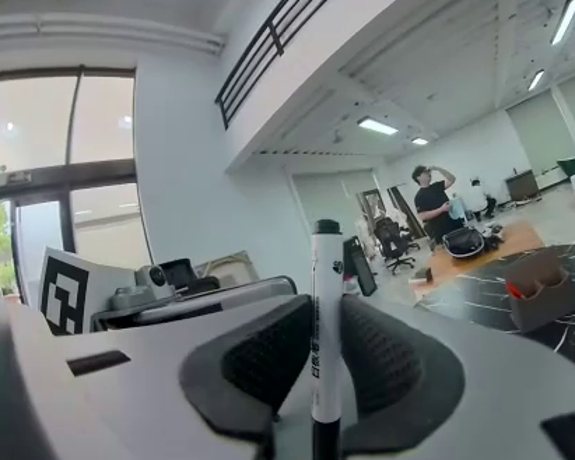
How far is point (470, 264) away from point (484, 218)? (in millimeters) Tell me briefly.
The 3D distance between point (470, 264) and point (484, 218) comes to 4470 millimeters.
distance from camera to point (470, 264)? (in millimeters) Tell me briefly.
The camera sees point (470, 264) at a depth of 1224 millimeters.
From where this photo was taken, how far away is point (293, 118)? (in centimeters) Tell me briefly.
The camera sees point (293, 118) at a depth of 241.3 centimeters.
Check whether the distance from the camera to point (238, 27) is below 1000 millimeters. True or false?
False.
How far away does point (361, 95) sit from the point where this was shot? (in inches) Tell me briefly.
The range from the camera to point (361, 95) is 82.5 inches.
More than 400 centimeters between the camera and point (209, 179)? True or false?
False.
